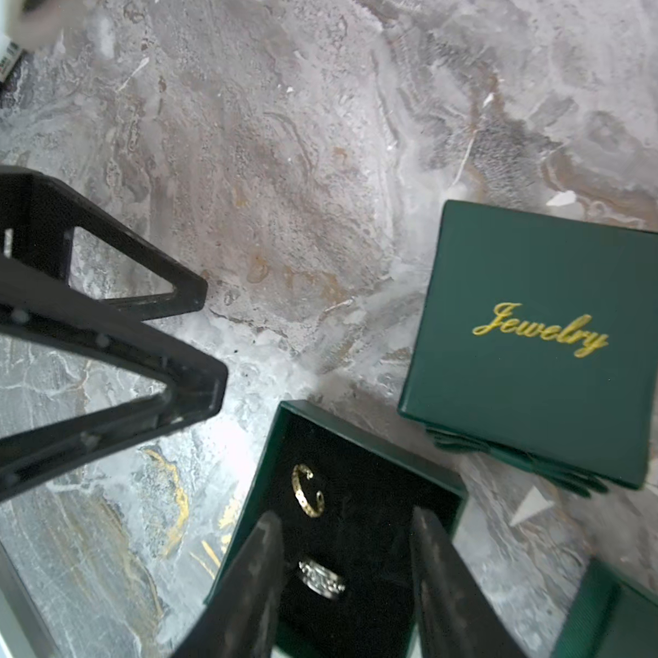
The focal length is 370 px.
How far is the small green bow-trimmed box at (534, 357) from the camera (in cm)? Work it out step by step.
True size ≈ 8.7 cm
Edges: (517, 465), (558, 218)
Size in the image = √((558 - 517)² + (465 - 218)²) = 250 px
Distance from the camera = focal length × true size / size in the image = 370 × 8.7 / 250 = 12.9 cm
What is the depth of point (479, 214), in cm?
14.6
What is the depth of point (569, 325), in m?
0.13
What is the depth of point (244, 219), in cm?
20.7
